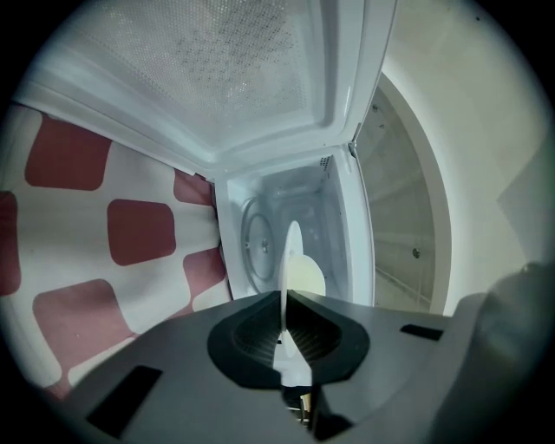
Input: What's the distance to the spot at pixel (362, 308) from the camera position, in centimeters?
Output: 6.3
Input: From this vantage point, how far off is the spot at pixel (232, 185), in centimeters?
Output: 22.3
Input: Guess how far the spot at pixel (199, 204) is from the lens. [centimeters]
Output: 20.3
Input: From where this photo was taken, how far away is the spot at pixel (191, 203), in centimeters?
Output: 18.4
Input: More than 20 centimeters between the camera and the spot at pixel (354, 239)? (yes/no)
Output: No
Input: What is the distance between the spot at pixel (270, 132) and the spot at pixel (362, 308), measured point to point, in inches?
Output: 7.1
